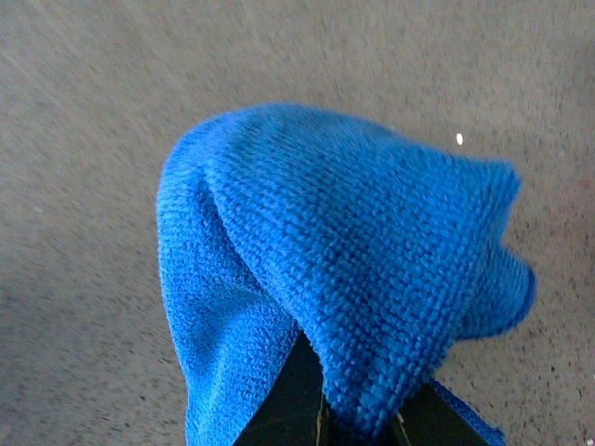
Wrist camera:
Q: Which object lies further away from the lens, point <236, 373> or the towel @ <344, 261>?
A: Point <236, 373>
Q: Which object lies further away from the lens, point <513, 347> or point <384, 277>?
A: Point <513, 347>
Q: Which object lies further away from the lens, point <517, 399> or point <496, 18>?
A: Point <496, 18>
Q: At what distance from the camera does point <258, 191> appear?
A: 3.1 in
